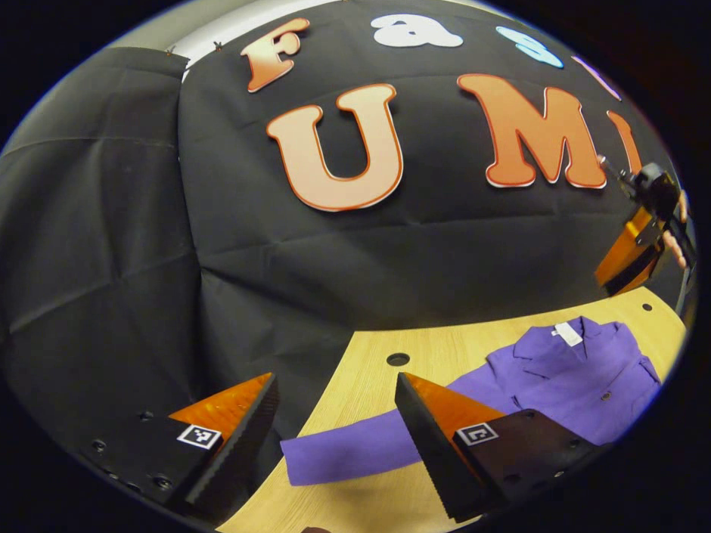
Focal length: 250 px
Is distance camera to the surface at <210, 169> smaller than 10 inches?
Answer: nope
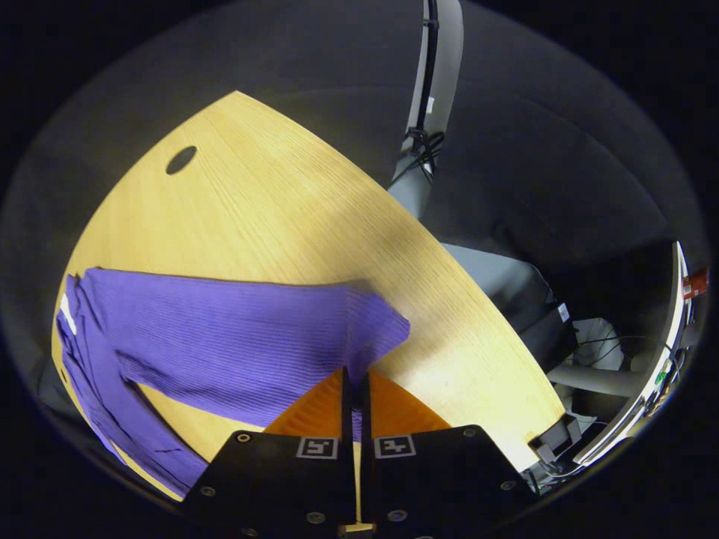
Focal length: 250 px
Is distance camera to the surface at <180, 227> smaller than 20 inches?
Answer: yep
